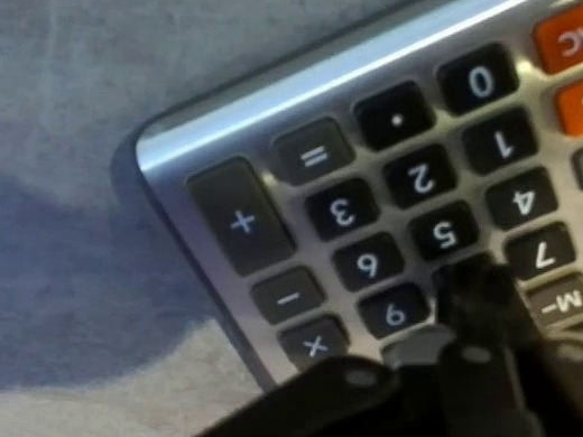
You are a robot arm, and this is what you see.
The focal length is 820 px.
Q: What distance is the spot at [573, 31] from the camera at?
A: about 14.9 cm
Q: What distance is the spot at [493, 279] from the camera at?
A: about 15.4 cm
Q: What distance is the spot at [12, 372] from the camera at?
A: about 20.3 cm
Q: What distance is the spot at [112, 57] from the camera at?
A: about 16.1 cm
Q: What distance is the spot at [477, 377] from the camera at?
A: about 11.9 cm
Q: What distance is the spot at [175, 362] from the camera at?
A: about 20.4 cm
